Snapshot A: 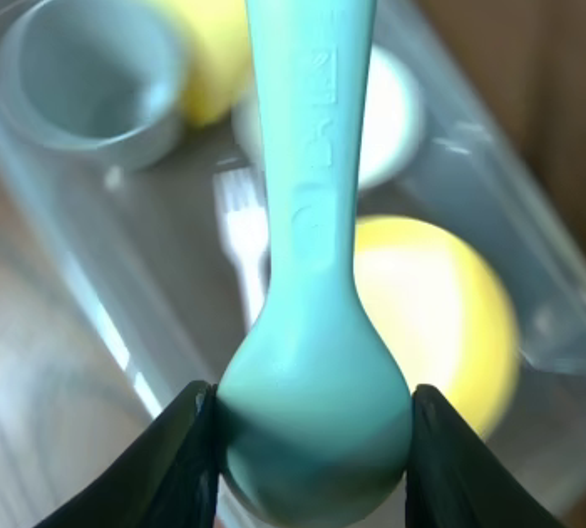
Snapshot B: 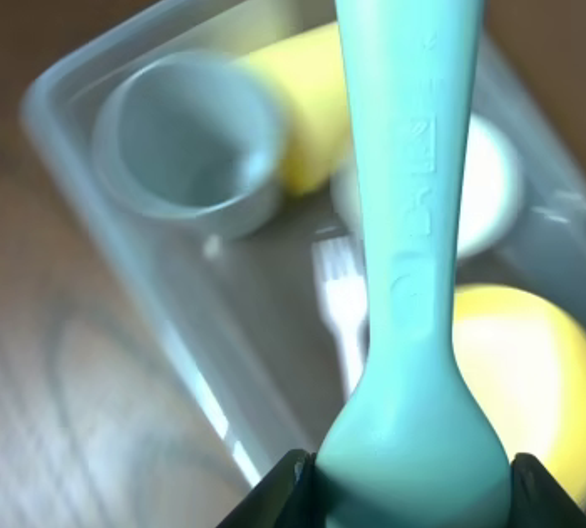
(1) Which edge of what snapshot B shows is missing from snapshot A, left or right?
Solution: left
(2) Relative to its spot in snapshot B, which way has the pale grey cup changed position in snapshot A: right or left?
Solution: left
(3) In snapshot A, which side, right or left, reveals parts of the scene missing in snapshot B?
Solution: right
